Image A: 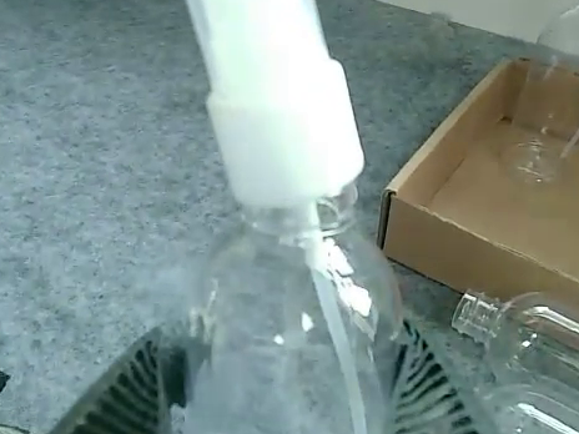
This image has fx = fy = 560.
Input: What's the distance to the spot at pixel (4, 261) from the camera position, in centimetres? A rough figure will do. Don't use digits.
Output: Twenty-eight centimetres
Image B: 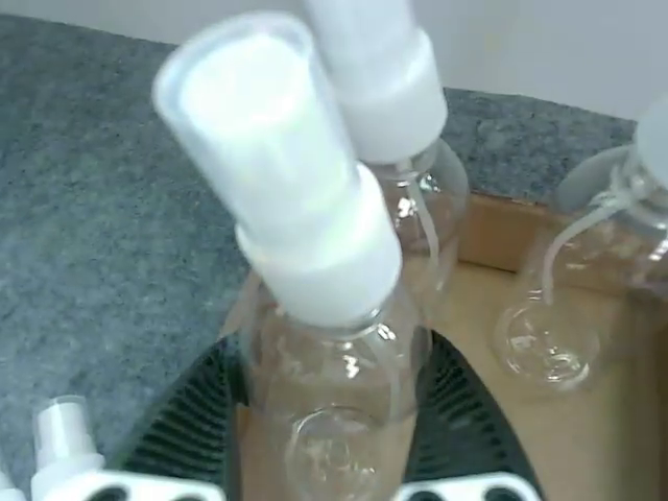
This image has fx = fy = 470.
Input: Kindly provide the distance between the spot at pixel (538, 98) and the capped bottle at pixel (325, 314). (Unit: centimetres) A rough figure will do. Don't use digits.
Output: Twenty-three centimetres
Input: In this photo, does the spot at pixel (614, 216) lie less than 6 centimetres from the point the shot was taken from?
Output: No
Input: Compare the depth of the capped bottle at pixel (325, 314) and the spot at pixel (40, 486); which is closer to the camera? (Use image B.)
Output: The capped bottle at pixel (325, 314)
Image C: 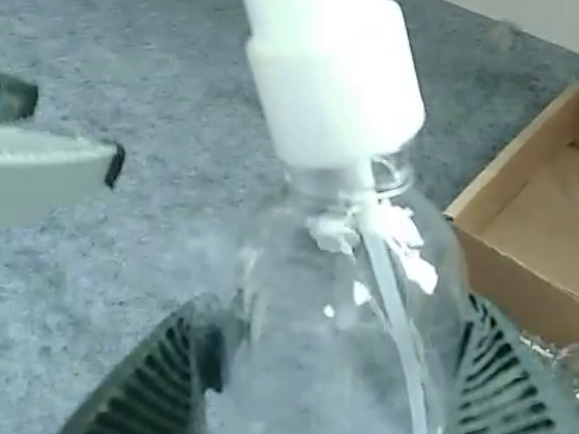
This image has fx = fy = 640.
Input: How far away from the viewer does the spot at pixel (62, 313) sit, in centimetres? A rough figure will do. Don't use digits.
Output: Twenty-eight centimetres
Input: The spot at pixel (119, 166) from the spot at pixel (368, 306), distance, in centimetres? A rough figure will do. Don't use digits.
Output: Eleven centimetres
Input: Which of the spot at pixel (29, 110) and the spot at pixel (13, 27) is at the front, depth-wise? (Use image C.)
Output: The spot at pixel (29, 110)
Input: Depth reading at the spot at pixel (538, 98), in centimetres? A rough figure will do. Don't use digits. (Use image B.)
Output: Twenty-six centimetres
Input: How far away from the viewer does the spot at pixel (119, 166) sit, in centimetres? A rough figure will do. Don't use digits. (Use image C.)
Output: Nineteen centimetres
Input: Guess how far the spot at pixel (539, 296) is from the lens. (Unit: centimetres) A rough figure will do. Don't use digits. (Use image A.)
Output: Twenty-three centimetres
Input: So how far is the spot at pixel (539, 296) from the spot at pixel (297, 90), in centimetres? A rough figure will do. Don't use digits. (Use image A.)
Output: Eighteen centimetres
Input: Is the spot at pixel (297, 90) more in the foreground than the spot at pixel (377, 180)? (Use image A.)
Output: Yes
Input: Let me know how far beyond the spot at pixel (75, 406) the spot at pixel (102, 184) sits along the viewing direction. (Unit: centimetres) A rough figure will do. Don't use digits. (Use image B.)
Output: Seven centimetres
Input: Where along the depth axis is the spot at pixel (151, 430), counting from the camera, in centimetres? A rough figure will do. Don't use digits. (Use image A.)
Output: Nine centimetres
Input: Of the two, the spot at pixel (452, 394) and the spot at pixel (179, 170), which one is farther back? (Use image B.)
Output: The spot at pixel (179, 170)
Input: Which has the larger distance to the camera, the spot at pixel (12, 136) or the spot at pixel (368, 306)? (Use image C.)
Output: The spot at pixel (12, 136)
